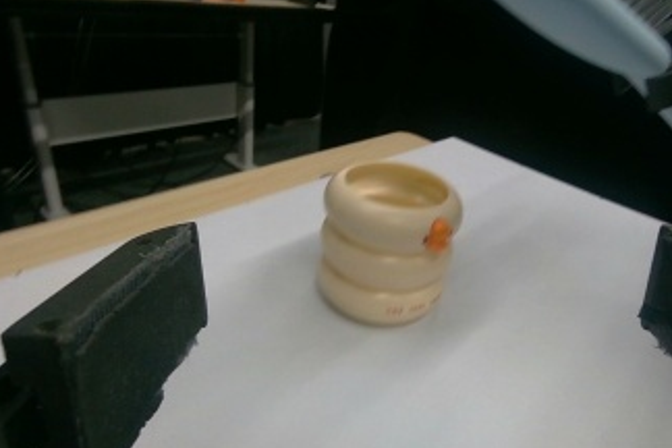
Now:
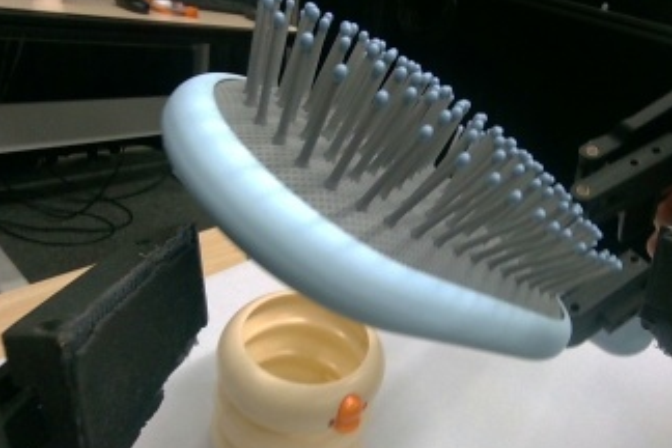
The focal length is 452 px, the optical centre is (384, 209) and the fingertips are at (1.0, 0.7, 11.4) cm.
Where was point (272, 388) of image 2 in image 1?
[375, 211]
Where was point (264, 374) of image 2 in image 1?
[367, 203]
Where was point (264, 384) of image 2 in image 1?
[368, 209]
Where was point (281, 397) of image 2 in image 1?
[383, 217]
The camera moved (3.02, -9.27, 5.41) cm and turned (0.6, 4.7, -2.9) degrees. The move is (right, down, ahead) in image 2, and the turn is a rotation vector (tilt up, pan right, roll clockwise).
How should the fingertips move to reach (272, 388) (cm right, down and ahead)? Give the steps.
Match in image 1: (375, 211)
Lens distortion: small
Without the rotation = (375, 211) rotated by (-0.6, -4.7, 2.9) degrees = (338, 214)
Shift in y = 214 − 388 = -174 px
Pixels from centre = 214 − 209 = 5 px
Depth = (focal length × move down − pixels from centre × move ahead) ÷ shift = (452 × (-9.27) − 5 × 5.41) ÷ (-174) = (-4190.04 − 27.05) ÷ (-174) = -4217.09 ÷ (-174) = 24.2 cm
Right of the camera = (x − centre x) × depth ÷ focal length = (272 − 384) × 24.2 ÷ 452 = -6.0 cm
Down from the camera = (y − centre y) × depth ÷ focal length = (388 − 209) × 24.2 ÷ 452 = 9.6 cm
From the fingertips = (right, down, depth) − fingertips = (-6.0, 9.6, 24.2) − (1.0, 0.7, 11.4) = (-7.0, 8.9, 12.8) cm
Between the fingers? no
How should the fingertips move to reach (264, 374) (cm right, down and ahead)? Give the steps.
Match in image 1: (367, 203)
Lens distortion: small
Without the rotation = (367, 203) rotated by (-0.6, -4.7, 2.9) degrees = (330, 206)
Shift in y = 206 − 374 = -168 px
Pixels from centre = 206 − 209 = -3 px
Depth = (focal length × move down − pixels from centre × move ahead) ÷ shift = (452 × (-9.27) − (-3) × 5.41) ÷ (-168) = (-4190.04 − (-16.23)) ÷ (-168) = -4173.81 ÷ (-168) = 24.8 cm
Right of the camera = (x − centre x) × depth ÷ focal length = (264 − 384) × 24.8 ÷ 452 = -6.6 cm
Down from the camera = (y − centre y) × depth ÷ focal length = (374 − 209) × 24.8 ÷ 452 = 9.1 cm
From the fingertips = (right, down, depth) − fingertips = (-6.6, 9.1, 24.8) − (1.0, 0.7, 11.4) = (-7.6, 8.4, 13.4) cm
Between the fingers? no
